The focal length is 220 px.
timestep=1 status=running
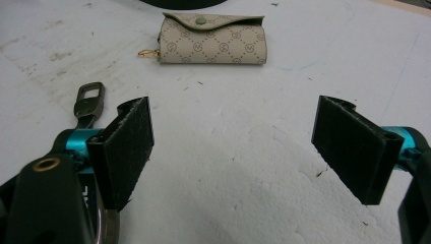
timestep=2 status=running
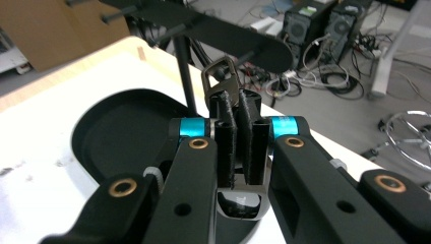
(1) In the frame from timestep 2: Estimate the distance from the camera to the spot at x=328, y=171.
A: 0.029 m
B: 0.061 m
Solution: B
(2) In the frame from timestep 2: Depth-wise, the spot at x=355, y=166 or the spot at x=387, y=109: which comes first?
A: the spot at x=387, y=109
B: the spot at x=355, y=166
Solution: B
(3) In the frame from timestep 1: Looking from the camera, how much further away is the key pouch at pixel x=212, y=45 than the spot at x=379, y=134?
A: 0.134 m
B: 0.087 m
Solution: A
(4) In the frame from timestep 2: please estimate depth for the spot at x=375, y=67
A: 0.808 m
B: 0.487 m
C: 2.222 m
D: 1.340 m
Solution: D
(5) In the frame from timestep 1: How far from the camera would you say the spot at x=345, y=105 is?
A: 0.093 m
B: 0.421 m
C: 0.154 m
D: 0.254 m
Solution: A
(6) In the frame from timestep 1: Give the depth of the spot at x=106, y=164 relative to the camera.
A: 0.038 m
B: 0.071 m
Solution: B
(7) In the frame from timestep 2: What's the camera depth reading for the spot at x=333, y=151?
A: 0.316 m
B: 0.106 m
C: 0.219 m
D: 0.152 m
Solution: A
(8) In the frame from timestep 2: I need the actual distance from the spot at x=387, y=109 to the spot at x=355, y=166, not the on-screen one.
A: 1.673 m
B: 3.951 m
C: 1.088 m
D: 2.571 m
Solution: C
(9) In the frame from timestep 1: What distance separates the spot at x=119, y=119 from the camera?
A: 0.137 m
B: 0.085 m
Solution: B
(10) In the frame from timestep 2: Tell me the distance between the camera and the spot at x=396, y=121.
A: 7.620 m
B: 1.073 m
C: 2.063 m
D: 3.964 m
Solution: B
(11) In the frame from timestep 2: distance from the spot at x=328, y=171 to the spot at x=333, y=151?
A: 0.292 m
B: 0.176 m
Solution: A
